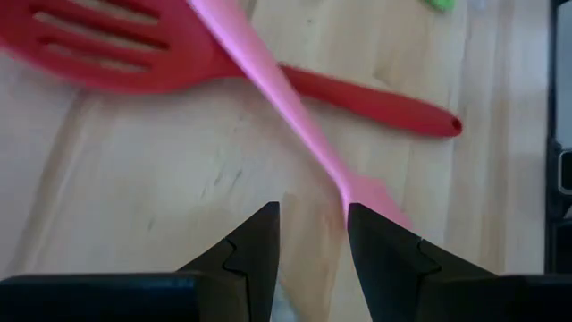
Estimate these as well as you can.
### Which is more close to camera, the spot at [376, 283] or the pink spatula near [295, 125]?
the spot at [376, 283]

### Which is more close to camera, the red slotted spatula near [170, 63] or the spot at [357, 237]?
the spot at [357, 237]

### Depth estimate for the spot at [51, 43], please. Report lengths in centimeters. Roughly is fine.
11 cm

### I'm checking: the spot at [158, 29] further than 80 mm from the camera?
yes

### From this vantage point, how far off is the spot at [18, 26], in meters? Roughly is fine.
0.10 m

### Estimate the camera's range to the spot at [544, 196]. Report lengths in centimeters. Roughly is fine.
28 cm

